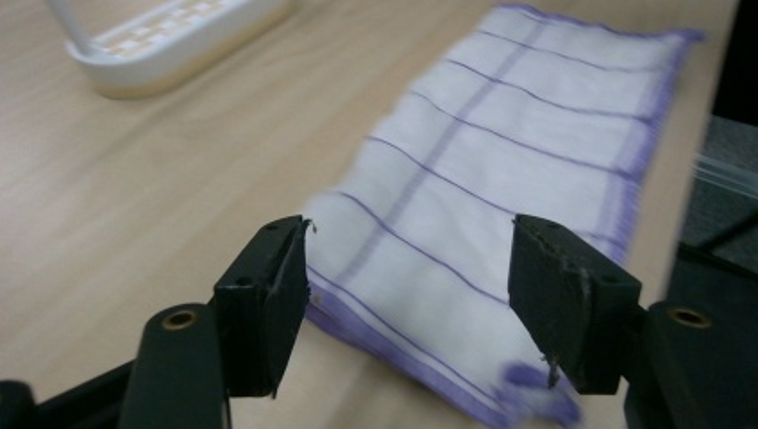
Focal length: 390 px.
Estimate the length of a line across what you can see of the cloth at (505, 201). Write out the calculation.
Physical size: about 14.1 cm
Edge pixels: (359, 156), (628, 240)
Size in the image = sqrt((628 - 359)^2 + (240 - 156)^2) = 282 px
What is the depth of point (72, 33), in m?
0.216
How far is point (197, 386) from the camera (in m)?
0.050
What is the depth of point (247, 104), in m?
0.240
